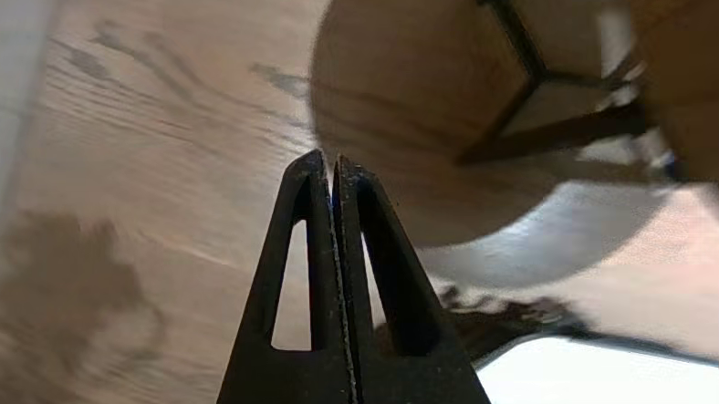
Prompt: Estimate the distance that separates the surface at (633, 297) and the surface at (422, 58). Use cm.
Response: approx. 43.5 centimetres

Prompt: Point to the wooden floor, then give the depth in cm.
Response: (171, 83), 78.1 centimetres

